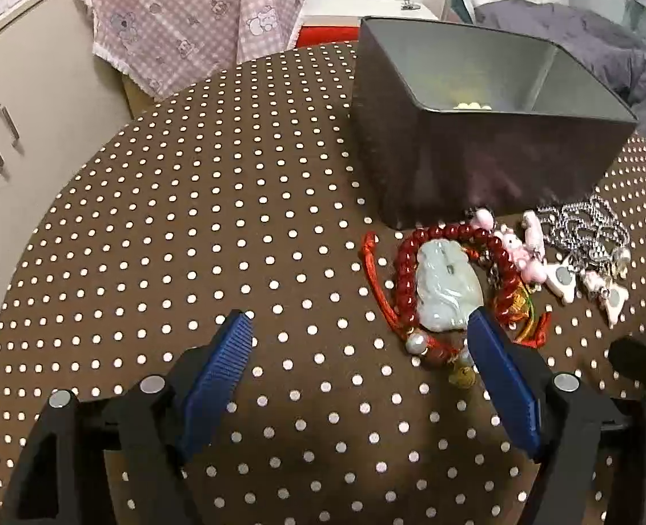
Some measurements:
Tell me whether the spot at (504,481) is closer to the camera than the spot at (198,265).
Yes
Tell me whether the spot at (472,188) is closer to the camera than the spot at (510,445).
No
Tell me whether the spot at (312,421) is closer to the camera than the spot at (446,237).
Yes
Could you tell me how far apart the spot at (510,445) and the spot at (446,237) really are? Answer in centimeters. Just the number.
10
Give me the range from the camera to the spot at (342,481). Answer in centimeters. Just the number.
10
need distance the spot at (312,421) to the spot at (198,265)
Answer in centimeters. Just the number.
8
If you measured straight from the spot at (504,481) to the spot at (472,188) with a ruler, what would you get? Answer in centimeters. Just the number.
12
